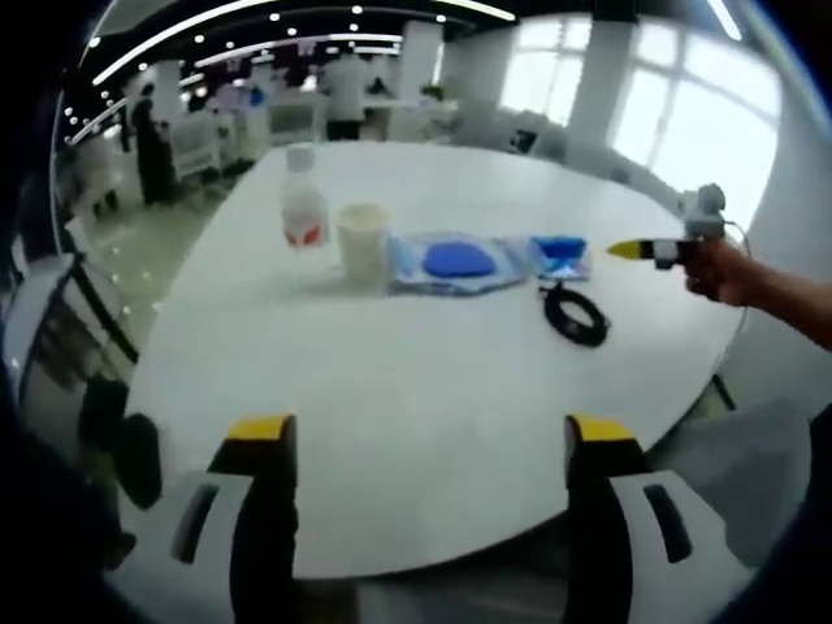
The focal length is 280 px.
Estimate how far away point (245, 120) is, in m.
2.201
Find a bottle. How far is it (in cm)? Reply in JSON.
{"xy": [304, 215], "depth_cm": 26.8}
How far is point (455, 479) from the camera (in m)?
0.200
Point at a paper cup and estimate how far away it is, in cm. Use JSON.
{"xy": [362, 221], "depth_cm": 31.9}
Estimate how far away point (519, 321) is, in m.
0.343
